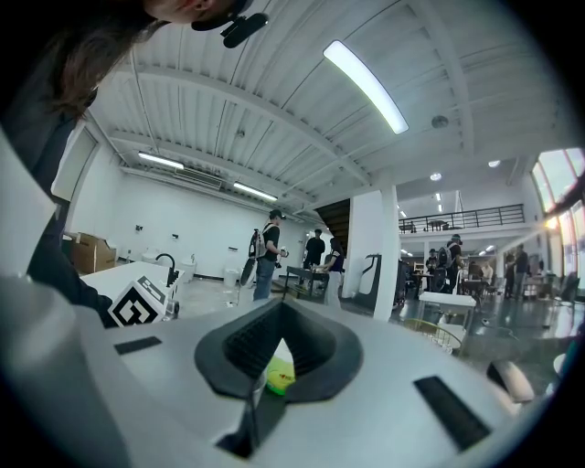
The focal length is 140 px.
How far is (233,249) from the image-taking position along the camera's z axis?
410.7cm

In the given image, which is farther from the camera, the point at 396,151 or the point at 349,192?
the point at 349,192

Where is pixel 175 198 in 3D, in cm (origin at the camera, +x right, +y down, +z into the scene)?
(-319.4, -98.0, 326.8)

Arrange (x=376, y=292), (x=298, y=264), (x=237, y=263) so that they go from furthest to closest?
(x=298, y=264) > (x=237, y=263) > (x=376, y=292)

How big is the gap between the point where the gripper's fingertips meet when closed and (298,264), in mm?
4943

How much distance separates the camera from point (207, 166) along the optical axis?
9.526 feet

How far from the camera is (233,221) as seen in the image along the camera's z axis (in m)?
4.13

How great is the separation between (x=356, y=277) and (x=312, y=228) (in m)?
2.87

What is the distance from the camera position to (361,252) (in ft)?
8.85

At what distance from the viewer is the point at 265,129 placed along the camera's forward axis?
71.22 inches

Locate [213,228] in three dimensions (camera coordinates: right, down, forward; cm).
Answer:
(-217.6, -14.6, 383.2)

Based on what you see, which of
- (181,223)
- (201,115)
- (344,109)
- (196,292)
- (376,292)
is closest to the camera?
(344,109)

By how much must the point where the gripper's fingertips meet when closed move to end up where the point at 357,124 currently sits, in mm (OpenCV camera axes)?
(952, -1491, 1329)

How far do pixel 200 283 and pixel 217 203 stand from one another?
7.678 feet

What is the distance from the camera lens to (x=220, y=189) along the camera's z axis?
149.39 inches

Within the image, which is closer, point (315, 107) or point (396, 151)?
point (315, 107)

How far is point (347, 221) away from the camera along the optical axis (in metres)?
3.70

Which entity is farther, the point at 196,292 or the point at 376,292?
the point at 196,292

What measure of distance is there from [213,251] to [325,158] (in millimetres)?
3780

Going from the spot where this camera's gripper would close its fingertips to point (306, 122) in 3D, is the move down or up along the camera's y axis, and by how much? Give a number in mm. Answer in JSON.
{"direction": "up", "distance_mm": 1566}

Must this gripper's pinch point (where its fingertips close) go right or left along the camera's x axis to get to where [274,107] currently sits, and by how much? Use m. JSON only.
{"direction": "left", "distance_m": 0.141}

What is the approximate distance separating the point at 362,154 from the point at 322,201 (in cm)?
160.3

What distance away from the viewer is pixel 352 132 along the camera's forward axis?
1593 millimetres

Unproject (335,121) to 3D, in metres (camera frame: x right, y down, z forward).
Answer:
(0.639, -1.480, 1.477)

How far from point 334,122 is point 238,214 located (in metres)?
3.58

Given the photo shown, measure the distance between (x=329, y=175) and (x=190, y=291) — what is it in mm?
3808

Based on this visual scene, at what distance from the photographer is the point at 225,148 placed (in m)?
2.30
